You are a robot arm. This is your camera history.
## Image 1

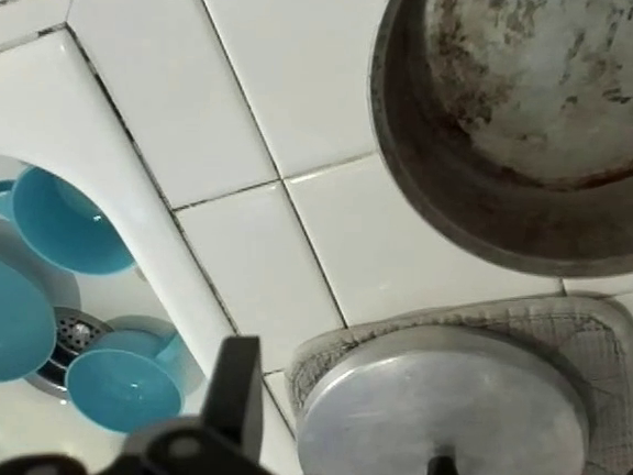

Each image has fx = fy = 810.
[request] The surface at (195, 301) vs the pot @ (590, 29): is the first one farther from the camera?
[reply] Yes
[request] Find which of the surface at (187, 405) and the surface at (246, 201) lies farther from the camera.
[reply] The surface at (187, 405)
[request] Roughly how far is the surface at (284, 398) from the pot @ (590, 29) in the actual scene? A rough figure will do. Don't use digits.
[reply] Twenty-five centimetres
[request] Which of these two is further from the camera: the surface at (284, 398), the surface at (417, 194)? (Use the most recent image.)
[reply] The surface at (284, 398)
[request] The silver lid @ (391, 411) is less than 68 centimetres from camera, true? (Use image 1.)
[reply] Yes
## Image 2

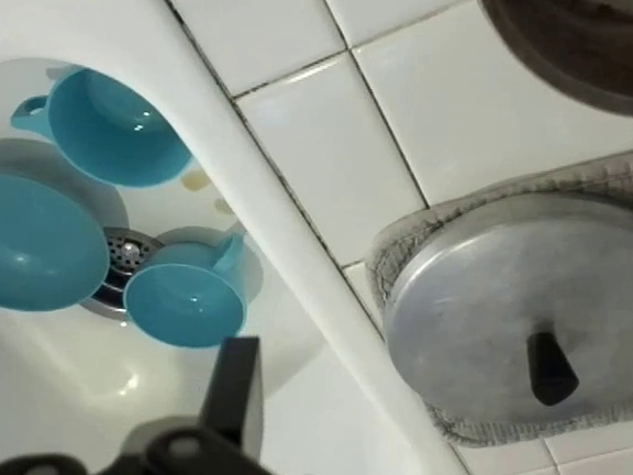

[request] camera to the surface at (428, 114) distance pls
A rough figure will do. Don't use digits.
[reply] Thirty-six centimetres
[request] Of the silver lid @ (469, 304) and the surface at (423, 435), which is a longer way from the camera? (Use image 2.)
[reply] The surface at (423, 435)
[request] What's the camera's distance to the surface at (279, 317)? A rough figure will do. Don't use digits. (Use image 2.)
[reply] Seventy-one centimetres
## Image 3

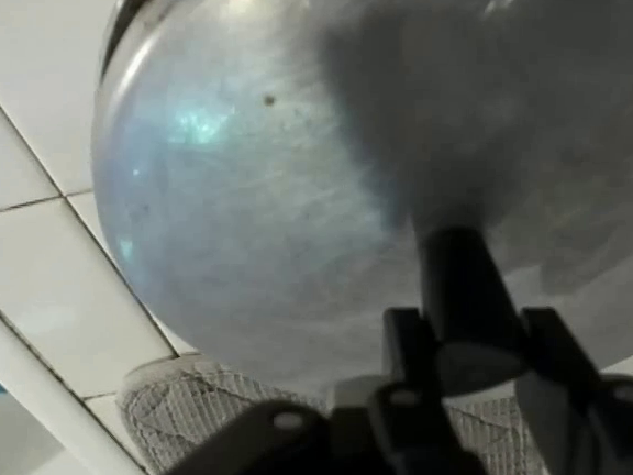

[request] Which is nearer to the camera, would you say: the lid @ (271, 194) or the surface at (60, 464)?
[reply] The lid @ (271, 194)
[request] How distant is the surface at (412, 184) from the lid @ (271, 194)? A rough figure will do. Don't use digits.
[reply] Three centimetres
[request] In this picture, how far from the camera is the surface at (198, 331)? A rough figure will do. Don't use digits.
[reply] Twenty-one centimetres
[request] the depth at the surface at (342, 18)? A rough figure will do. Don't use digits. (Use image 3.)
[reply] Fifteen centimetres
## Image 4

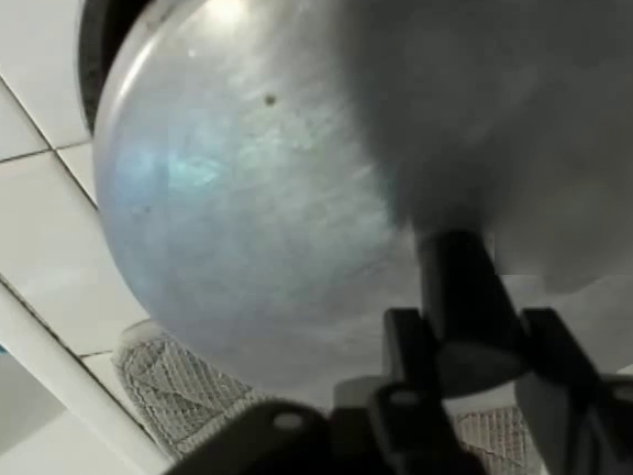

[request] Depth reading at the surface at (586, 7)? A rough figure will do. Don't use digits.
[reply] Fifteen centimetres
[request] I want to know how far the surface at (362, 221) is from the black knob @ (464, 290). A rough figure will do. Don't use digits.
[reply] Three centimetres
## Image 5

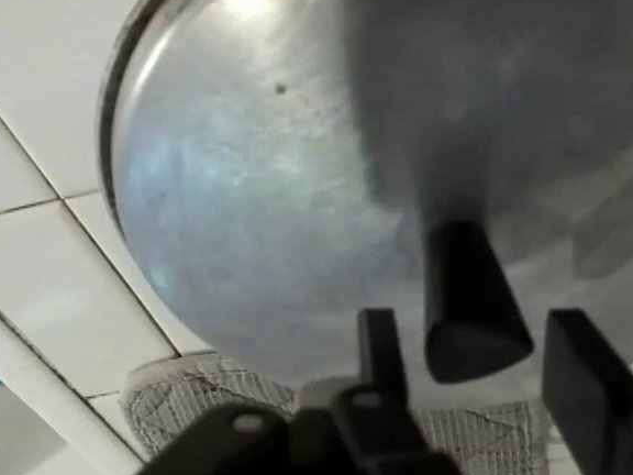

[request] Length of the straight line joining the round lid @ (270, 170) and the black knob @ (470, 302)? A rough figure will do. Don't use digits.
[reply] Five centimetres
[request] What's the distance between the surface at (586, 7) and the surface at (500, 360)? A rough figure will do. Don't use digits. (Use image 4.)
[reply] Seven centimetres
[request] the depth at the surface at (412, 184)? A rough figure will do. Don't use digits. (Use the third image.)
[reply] Seventeen centimetres
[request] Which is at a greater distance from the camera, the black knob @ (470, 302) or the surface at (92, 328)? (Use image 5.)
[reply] The surface at (92, 328)
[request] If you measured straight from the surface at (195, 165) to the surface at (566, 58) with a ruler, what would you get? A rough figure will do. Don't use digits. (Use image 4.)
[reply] Eight centimetres
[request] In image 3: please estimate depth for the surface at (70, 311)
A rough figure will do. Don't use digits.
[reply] Thirty-two centimetres
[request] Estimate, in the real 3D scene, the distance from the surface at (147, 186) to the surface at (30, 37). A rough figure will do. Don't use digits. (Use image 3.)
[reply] Nine centimetres
